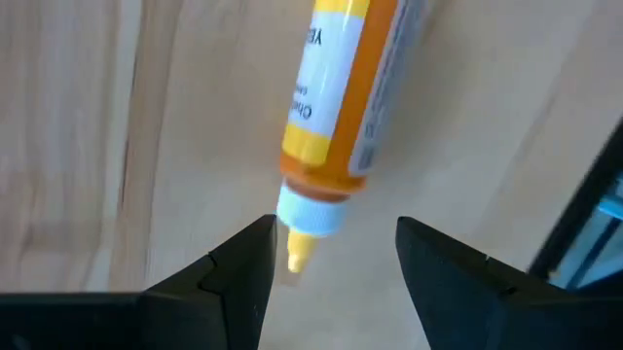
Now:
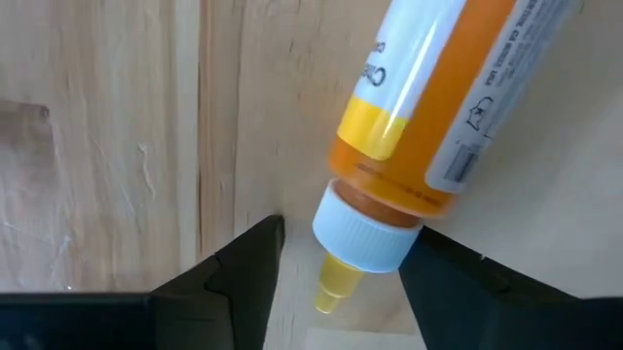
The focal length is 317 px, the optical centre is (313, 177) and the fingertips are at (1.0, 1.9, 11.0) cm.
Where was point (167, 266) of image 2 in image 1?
[90, 217]
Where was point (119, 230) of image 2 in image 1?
[44, 185]
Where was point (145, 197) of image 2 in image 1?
[74, 158]
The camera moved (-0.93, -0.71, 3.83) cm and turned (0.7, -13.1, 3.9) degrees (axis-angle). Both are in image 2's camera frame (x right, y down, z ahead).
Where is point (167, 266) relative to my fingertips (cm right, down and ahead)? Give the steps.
Same point in image 1: (90, 217)
Lens distortion: small
With the camera's turn undone = (90, 217) rotated by (-0.7, 13.1, -3.9) degrees = (187, 227)
Shift in y = 227 − 266 = -39 px
Pixels from centre = 227 − 177 = 50 px
Depth = (focal length × move down − pixels from centre × move ahead) / shift = (317 × (-0.71) − 50 × 3.83) / (-39) = (-225.07 − 191.5) / (-39) = -416.57 / (-39) = 10.7 cm
Right of the camera = (x − centre x) × depth / focal length = (167 − 313) × 10.7 / 317 = -4.9 cm
Down from the camera = (y − centre y) × depth / focal length = (266 − 177) × 10.7 / 317 = 3.0 cm
From the fingertips = (right, down, depth) − fingertips = (-4.9, 3.0, 10.7) − (1.0, 1.9, 11.0) = (-5.9, 1.1, -0.3) cm
Is that point where the fingertips would close? no
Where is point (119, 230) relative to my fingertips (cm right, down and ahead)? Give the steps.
Same point in image 1: (44, 185)
Lens distortion: small
With the camera's turn undone = (44, 185) rotated by (-0.7, 13.1, -3.9) degrees = (151, 201)
Shift in x = 151 − 119 = 32 px
Pixels from centre = 151 − 313 = -162 px
Depth = (focal length × move right − pixels from centre × move ahead) / shift = (317 × (-0.93) − (-162) × 3.83) / 32 = (-294.81 − (-620.46)) / 32 = 325.65 / 32 = 10.2 cm
Right of the camera = (x − centre x) × depth / focal length = (119 − 313) × 10.2 / 317 = -6.2 cm
Down from the camera = (y − centre y) × depth / focal length = (230 − 177) × 10.2 / 317 = 1.7 cm
From the fingertips = (right, down, depth) − fingertips = (-6.2, 1.7, 10.2) − (1.0, 1.9, 11.0) = (-7.2, -0.2, -0.8) cm
Is that point where the fingertips would close? no
